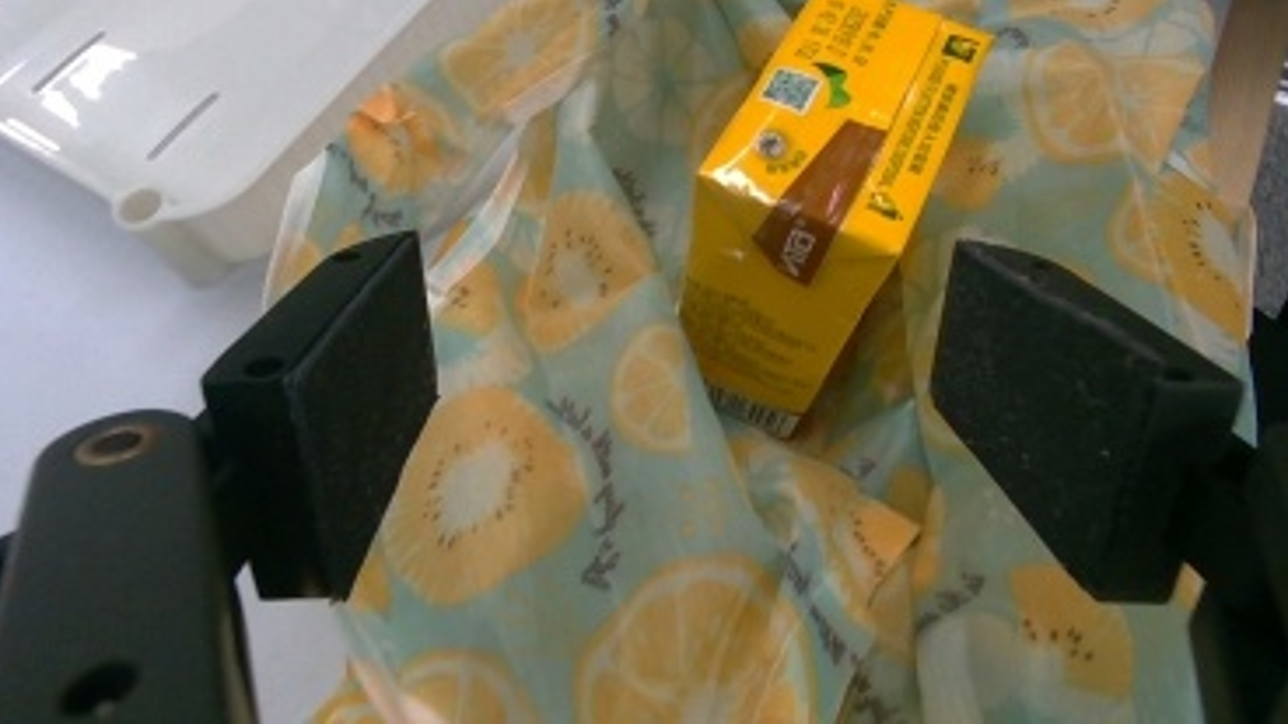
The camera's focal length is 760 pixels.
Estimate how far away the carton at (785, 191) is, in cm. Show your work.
True size ~ 3.9 cm
Edges: (707, 154), (903, 246)
Size in the image = sqrt((903 - 707)**2 + (246 - 154)**2) = 217 px
Depth = focal length * true size / size in the image = 760 * 3.9 / 217 = 13.7 cm
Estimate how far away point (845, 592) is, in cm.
14.1
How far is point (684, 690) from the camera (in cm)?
13.2
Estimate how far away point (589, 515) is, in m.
0.16
